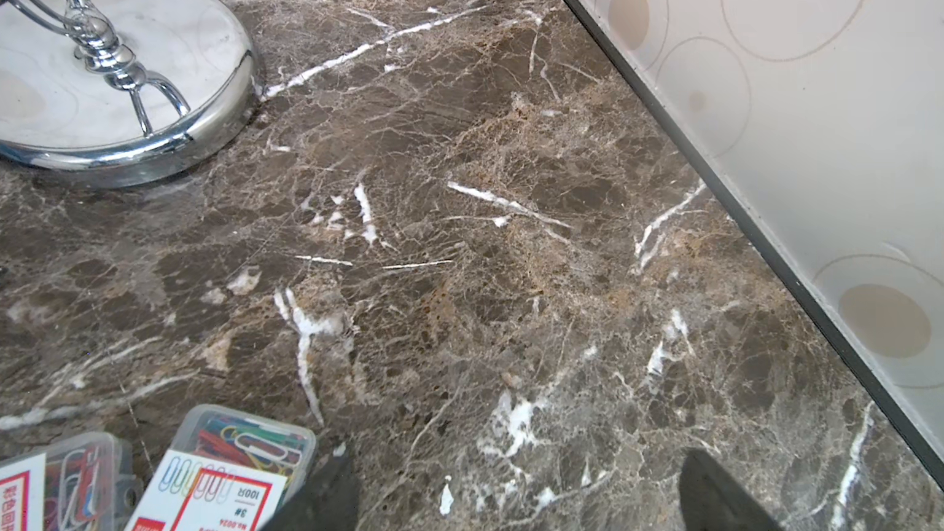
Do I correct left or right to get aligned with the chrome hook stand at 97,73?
left
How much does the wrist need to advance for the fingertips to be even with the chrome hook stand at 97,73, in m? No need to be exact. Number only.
0.18
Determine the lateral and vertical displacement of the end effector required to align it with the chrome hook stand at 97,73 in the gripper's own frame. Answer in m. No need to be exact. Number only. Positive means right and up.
-0.24, 0.06
